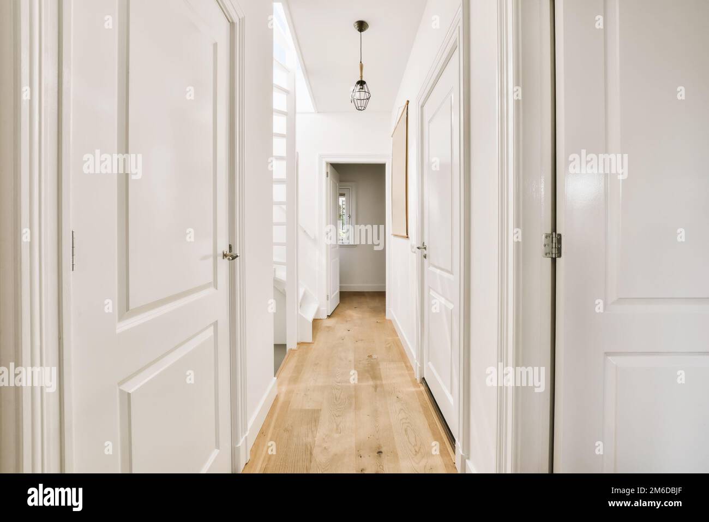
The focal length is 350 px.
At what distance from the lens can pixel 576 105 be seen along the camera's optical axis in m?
1.08

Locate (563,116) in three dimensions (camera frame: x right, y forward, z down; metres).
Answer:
(0.64, 1.09, -0.44)

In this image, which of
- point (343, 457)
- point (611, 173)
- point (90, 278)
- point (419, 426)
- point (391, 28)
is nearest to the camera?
point (90, 278)

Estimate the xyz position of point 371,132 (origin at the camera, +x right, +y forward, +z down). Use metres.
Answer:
(0.21, 4.54, -1.64)

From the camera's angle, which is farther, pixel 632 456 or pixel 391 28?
pixel 391 28

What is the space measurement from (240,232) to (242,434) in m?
0.91

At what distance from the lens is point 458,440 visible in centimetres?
162

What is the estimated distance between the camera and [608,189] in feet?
3.54

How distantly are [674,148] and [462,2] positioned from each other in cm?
104

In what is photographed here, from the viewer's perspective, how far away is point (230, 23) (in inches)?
61.2

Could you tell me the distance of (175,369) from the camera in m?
1.08

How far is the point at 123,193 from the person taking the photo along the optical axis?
0.85m

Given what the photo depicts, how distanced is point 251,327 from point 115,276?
100 centimetres

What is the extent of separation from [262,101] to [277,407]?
5.97 ft

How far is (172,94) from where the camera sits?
105 cm

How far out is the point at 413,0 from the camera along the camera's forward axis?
2.46 meters

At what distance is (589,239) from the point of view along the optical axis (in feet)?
3.55

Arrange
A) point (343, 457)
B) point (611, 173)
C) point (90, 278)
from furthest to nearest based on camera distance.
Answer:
point (343, 457)
point (611, 173)
point (90, 278)

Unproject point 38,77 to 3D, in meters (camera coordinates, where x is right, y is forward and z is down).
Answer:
(-0.53, 0.60, -0.31)

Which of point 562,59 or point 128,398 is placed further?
point 562,59

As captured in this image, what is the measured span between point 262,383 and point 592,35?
2085 millimetres

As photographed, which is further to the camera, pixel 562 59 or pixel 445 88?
pixel 445 88

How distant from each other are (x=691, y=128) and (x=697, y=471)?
1053mm
